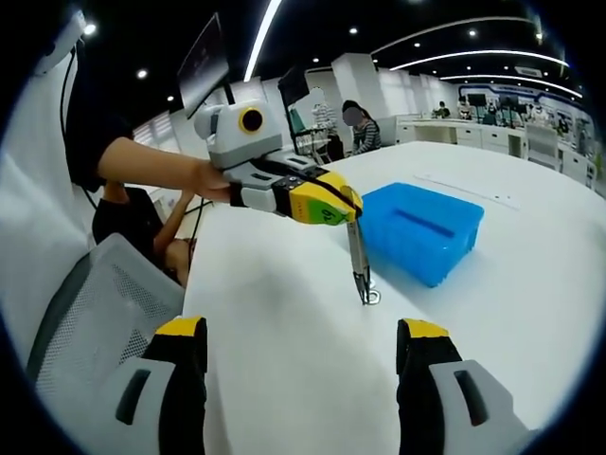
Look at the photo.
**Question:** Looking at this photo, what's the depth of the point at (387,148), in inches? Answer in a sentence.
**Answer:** The estimated depth of the point at (387,148) from the camera is 35.2 inches.

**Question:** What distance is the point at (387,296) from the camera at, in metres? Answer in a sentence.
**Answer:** The distance between the lens and the point at (387,296) is 0.186 metres.

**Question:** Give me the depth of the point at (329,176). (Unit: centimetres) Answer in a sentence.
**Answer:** Relative to the camera, the point at (329,176) sits at a depth of 16.4 centimetres.

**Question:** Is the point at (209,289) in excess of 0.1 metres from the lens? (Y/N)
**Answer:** Y

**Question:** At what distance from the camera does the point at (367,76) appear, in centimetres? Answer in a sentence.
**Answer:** In this image, the depth of the point at (367,76) is roughly 312.9 centimetres.

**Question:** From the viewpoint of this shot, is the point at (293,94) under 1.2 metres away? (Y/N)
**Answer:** N

